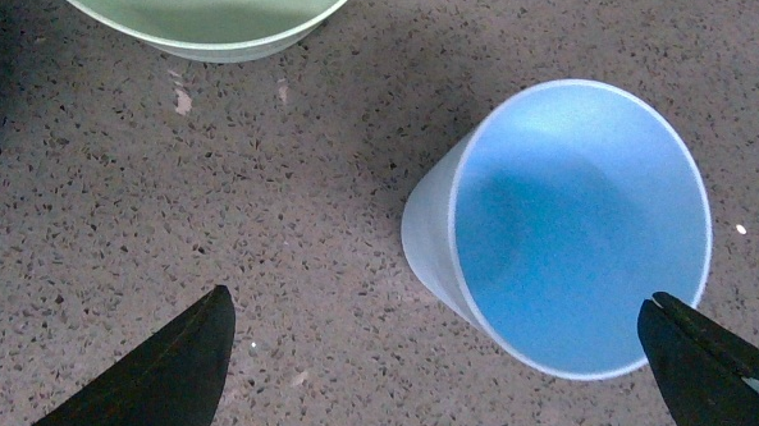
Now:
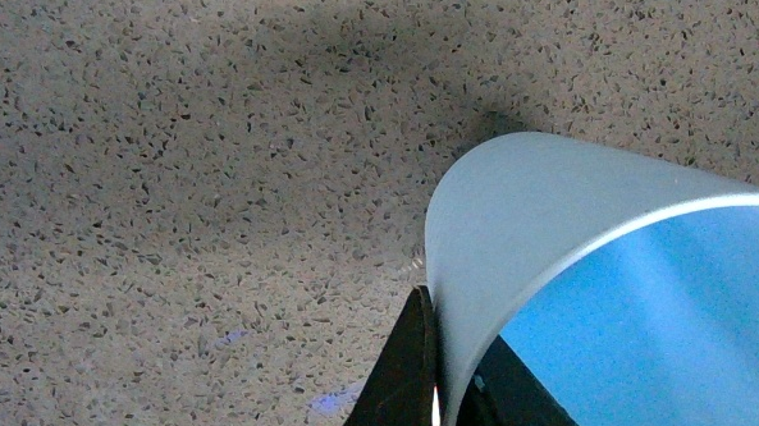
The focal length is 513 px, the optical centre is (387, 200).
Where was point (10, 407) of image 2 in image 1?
out of view
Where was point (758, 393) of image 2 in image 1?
out of view
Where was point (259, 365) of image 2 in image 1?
out of view
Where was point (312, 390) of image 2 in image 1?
out of view
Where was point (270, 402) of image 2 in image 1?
out of view
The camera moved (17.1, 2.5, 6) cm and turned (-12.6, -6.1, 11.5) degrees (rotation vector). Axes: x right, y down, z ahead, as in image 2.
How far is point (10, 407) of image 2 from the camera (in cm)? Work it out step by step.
Match in image 1: out of view, so can't triangulate
Estimated depth ≈ 15.3 cm
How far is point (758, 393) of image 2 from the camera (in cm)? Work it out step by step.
Match in image 1: out of view, so can't triangulate
Estimated depth ≈ 10.5 cm
